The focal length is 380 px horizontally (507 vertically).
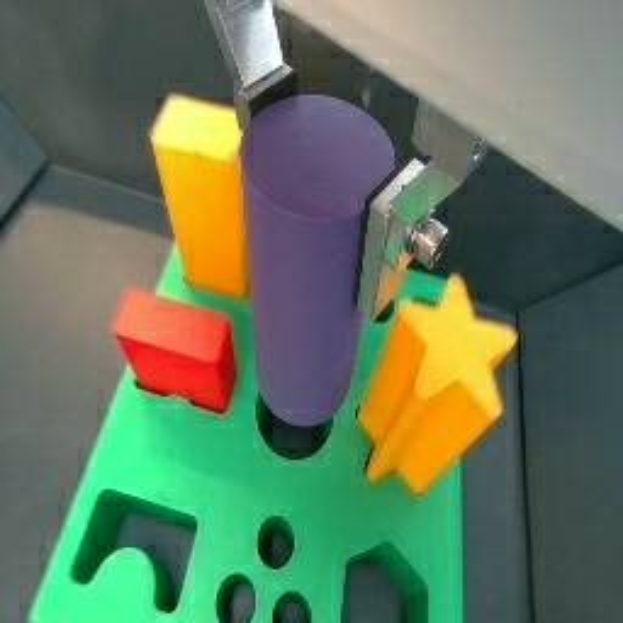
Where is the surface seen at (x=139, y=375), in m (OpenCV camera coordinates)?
(-0.106, 0.031, 0.244)

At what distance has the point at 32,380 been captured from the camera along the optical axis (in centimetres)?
30.2

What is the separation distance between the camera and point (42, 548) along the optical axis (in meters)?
0.254

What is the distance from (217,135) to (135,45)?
6.90 inches

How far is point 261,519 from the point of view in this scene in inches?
8.86

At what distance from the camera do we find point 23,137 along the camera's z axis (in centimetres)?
38.6

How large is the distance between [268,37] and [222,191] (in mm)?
89

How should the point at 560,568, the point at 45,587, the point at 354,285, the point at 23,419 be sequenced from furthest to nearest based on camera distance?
the point at 23,419, the point at 560,568, the point at 45,587, the point at 354,285

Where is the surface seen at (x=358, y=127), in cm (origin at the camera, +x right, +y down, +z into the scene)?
(2.0, -5.1, 14.1)

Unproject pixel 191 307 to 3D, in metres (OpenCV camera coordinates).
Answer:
(-0.067, -0.002, 0.223)

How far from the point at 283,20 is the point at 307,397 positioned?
8.79 inches

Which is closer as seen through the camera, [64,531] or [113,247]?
[64,531]

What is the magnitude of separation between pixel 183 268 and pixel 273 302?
0.154 m

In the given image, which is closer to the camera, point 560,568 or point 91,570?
point 91,570

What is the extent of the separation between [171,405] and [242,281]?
0.264ft

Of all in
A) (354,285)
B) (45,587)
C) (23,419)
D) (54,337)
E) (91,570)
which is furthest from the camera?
(54,337)

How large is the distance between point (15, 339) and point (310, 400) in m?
0.279

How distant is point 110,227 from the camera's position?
14.65 inches

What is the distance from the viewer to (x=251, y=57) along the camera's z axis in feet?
0.465

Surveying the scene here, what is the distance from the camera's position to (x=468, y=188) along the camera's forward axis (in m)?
0.313

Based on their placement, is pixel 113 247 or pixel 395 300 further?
pixel 113 247

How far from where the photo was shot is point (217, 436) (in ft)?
0.800

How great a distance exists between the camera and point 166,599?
0.224 meters
